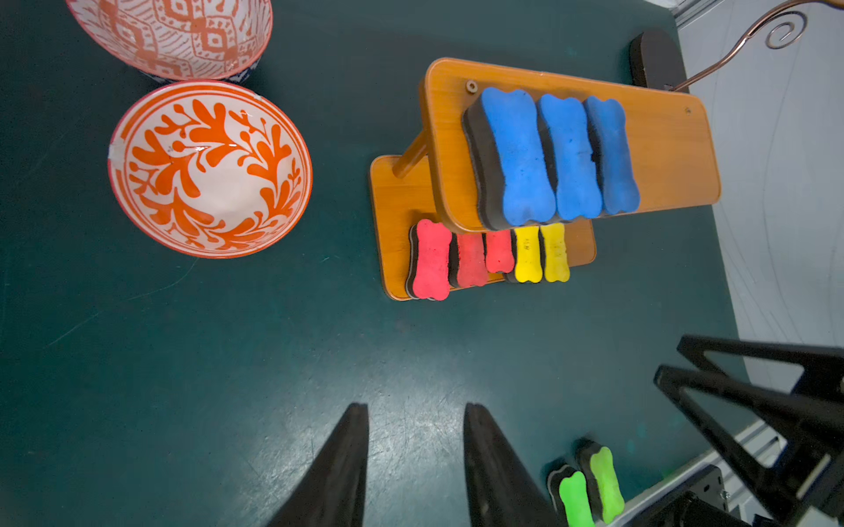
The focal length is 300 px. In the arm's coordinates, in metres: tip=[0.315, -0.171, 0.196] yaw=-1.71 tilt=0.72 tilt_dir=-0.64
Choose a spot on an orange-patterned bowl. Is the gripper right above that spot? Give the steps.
Orange-patterned bowl: at (209, 160)
Spot straight below the gripper: (335, 346)
Offset right in the picture ≈ -0.103 m
Offset up in the picture ≈ 0.139 m
Picture right, in the arm's axes = (cos(yaw), sin(yaw)) = (cos(-1.71), sin(-1.71)) = (-0.139, -0.990)
Picture up, in the arm's axes = (-sin(yaw), cos(yaw)) = (0.990, -0.139)
Move = offset right * picture right + offset up * picture up = -0.103 * (-0.139, -0.990) + 0.139 * (0.990, -0.139) = (0.152, 0.083) m
New position = tip + move = (0.315, -0.171) + (0.152, 0.083) = (0.467, -0.088) m
Distance to move = sqrt(0.152^2 + 0.083^2) = 0.173 m
Lined up (within 0.02 m)? 0.173 >= 0.02, so no
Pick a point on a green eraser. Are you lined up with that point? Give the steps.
Green eraser: at (572, 485)
Spot straight below the gripper: (335, 346)
Offset right in the picture ≈ 0.254 m
Offset up in the picture ≈ -0.150 m
Picture right, in the arm's axes = (cos(yaw), sin(yaw)) = (cos(-1.71), sin(-1.71)) = (-0.139, -0.990)
Picture up, in the arm's axes = (-sin(yaw), cos(yaw)) = (0.990, -0.139)
Move = offset right * picture right + offset up * picture up = 0.254 * (-0.139, -0.990) + (-0.150) * (0.990, -0.139) = (-0.184, -0.231) m
New position = tip + move = (0.315, -0.171) + (-0.184, -0.231) = (0.131, -0.402) m
Distance to move = sqrt((-0.184)^2 + (-0.231)^2) = 0.295 m
Lined up (within 0.02 m)? 0.295 >= 0.02, so no
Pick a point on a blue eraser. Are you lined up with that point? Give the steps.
Blue eraser: at (564, 130)
Spot straight below the gripper: (335, 346)
Offset right in the picture ≈ 0.101 m
Offset up in the picture ≈ 0.127 m
Picture right, in the arm's axes = (cos(yaw), sin(yaw)) = (cos(-1.71), sin(-1.71)) = (-0.139, -0.990)
Picture up, in the arm's axes = (-sin(yaw), cos(yaw)) = (0.990, -0.139)
Move = offset right * picture right + offset up * picture up = 0.101 * (-0.139, -0.990) + 0.127 * (0.990, -0.139) = (0.112, -0.118) m
New position = tip + move = (0.315, -0.171) + (0.112, -0.118) = (0.427, -0.289) m
Distance to move = sqrt(0.112^2 + (-0.118)^2) = 0.163 m
Lined up (within 0.02 m)? 0.163 >= 0.02, so no
